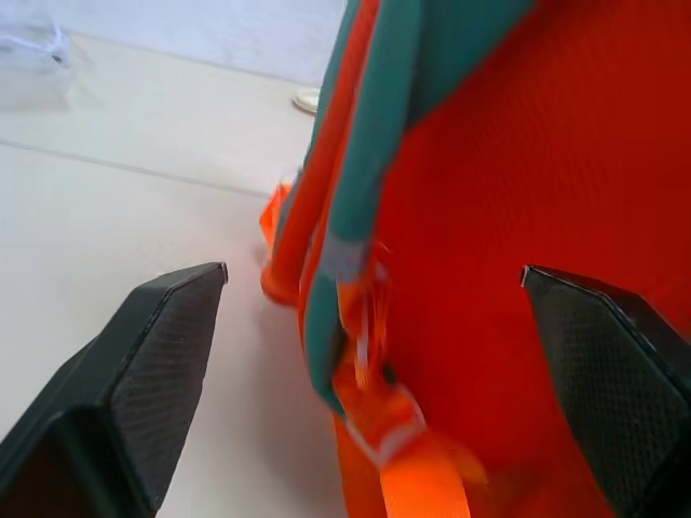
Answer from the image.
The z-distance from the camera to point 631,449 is 0.06 m.
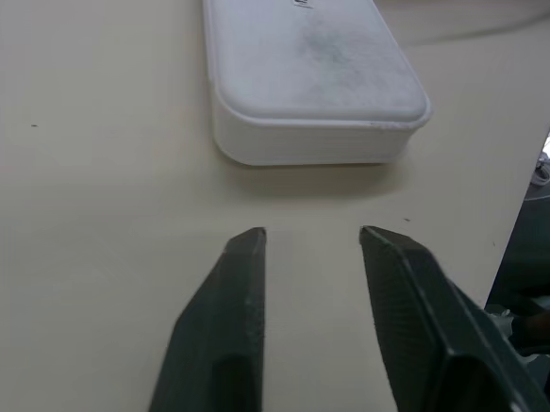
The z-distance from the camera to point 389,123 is 0.14 m.
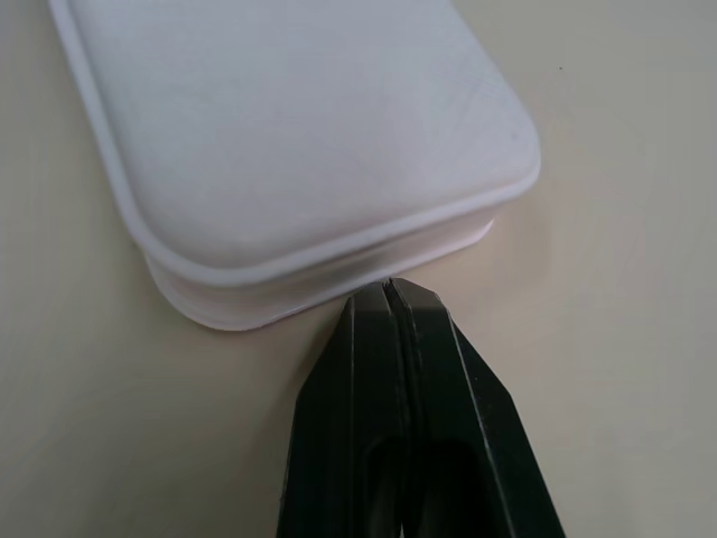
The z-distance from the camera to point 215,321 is 0.09 m.
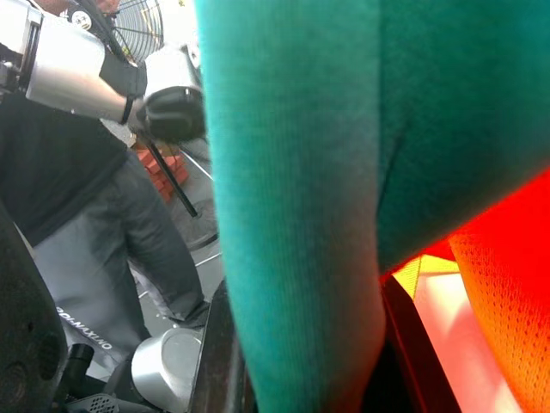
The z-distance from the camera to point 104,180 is 0.66 m.
